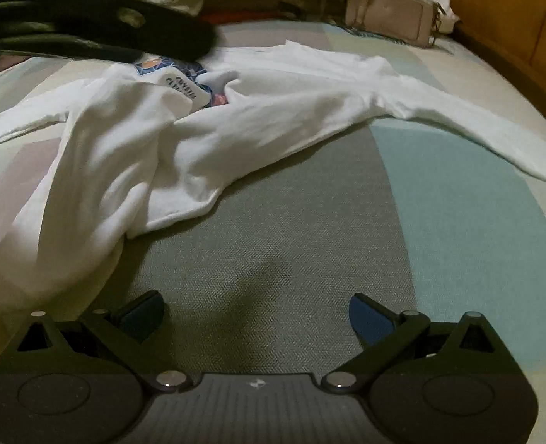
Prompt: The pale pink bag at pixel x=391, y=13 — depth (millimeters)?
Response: 477 millimeters

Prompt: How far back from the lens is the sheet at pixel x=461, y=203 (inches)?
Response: 7.6 inches

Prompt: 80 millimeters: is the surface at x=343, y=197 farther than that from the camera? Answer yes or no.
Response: yes

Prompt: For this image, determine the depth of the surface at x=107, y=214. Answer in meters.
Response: 0.150 meters

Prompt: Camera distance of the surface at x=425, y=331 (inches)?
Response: 3.0 inches

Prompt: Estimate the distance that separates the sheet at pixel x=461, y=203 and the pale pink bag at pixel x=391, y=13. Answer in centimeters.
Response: 54.3 centimeters

